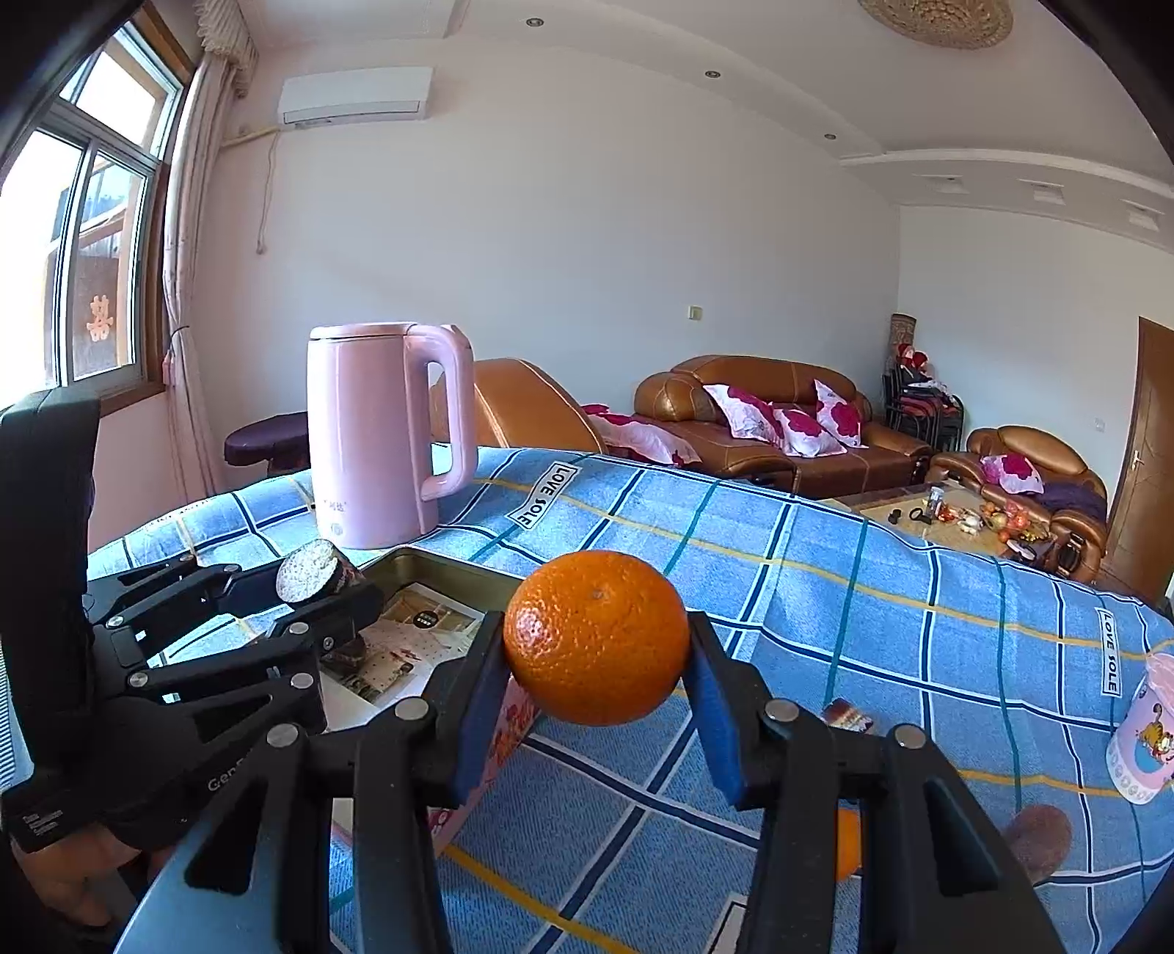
Prompt: Facing the same way as the lens, would the pink kettle be off to your right or left?
Response: left

Prompt: In a depth visualization where nearer surfaces are drawn brighter, which would appear darker, the pink kettle or the large orange at <596, 630>?
Response: the pink kettle

Prompt: Suppose someone at the camera is told the pink kettle is leftward of the large orange at <596, 630>. Were they told the truth?
Response: yes

Prompt: Would it be a mistake to say the large orange at <596, 630> is farther from the camera than the pink kettle?
Response: yes

